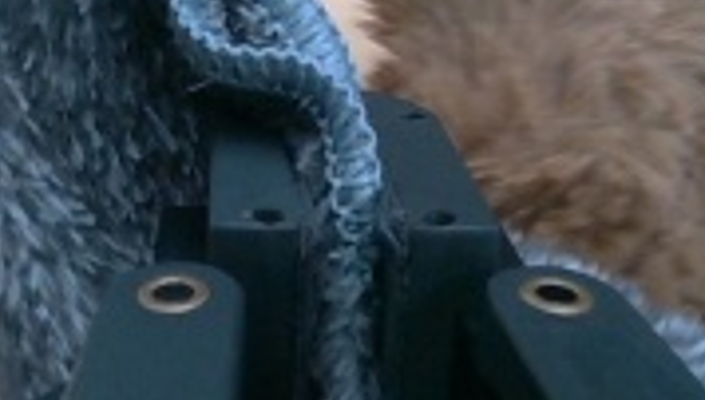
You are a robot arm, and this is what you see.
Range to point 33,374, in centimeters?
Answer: The camera is 9.9 cm from point 33,374.
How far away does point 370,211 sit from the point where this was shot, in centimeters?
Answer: Close to 9.3 cm.
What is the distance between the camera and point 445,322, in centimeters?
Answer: It's 8.5 cm away.
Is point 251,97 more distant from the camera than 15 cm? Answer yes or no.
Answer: No
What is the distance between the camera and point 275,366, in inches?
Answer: Around 3.4 in.
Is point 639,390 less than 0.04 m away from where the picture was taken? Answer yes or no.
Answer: No
